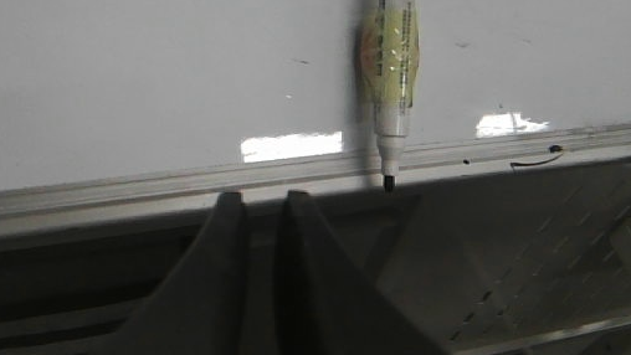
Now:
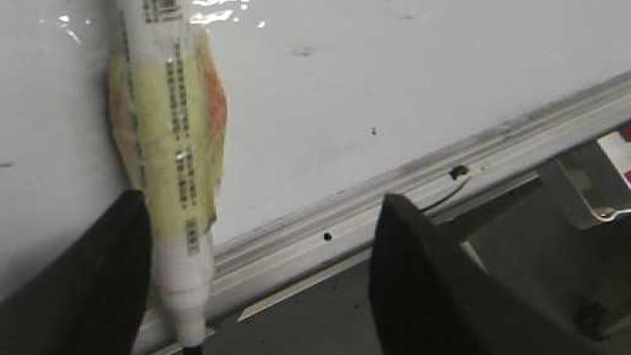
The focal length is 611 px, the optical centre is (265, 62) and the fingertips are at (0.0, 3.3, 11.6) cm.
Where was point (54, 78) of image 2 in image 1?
[334, 24]
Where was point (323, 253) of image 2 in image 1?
[462, 170]
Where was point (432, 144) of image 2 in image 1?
[538, 127]
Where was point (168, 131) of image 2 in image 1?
[399, 45]
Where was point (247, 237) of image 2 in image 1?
[417, 147]
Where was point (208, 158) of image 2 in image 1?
[413, 69]
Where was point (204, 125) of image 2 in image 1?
[414, 50]
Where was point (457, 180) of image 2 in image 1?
[554, 153]
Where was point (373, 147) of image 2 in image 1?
[499, 115]
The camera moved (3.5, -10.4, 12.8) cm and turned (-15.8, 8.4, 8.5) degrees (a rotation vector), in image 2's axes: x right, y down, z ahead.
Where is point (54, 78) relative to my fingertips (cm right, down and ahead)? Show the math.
Match in image 1: (334, 24)
Lens distortion: small
Without the rotation = (334, 24) rotated by (15.8, -8.4, -8.5) degrees = (226, -155)
Shift in y = -155 - 78 = -233 px
Pixels from centre = -155 - 62 = -217 px
Depth = (focal length * move down - pixels from centre * move ahead) / shift = (611 * (-10.4) - (-217) * 12.8) / (-233) = (-6354.4 - (-2777.6)) / (-233) = -3576.8 / (-233) = 15.4 cm
Right of the camera = (x - centre x) * depth / focal length = (54 - 265) * 15.4 / 611 = -5.3 cm
Down from the camera = (y - centre y) * depth / focal length = (78 - 62) * 15.4 / 611 = 0.4 cm
From the fingertips = (right, down, depth) - fingertips = (-5.3, 0.4, 15.4) - (0.0, 3.3, 11.6) = (-5.3, -2.9, 3.8) cm
Is that point where the fingertips would close? no
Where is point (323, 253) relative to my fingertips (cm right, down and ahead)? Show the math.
Match in image 1: (462, 170)
Lens distortion: small
Without the rotation = (462, 170) rotated by (15.8, -8.4, -8.5) degrees = (367, -23)
Shift in y = -23 - 253 = -276 px
Pixels from centre = -23 - 62 = -85 px
Depth = (focal length * move down - pixels from centre * move ahead) / shift = (611 * (-10.4) - (-85) * 12.8) / (-276) = (-6354.4 - (-1088)) / (-276) = -5266.4 / (-276) = 19.1 cm
Right of the camera = (x - centre x) * depth / focal length = (323 - 265) * 19.1 / 611 = 1.8 cm
Down from the camera = (y - centre y) * depth / focal length = (253 - 62) * 19.1 / 611 = 6.0 cm
From the fingertips = (right, down, depth) - fingertips = (1.8, 6.0, 19.1) - (0.0, 3.3, 11.6) = (1.8, 2.7, 7.5) cm
Is that point where the fingertips would close? no
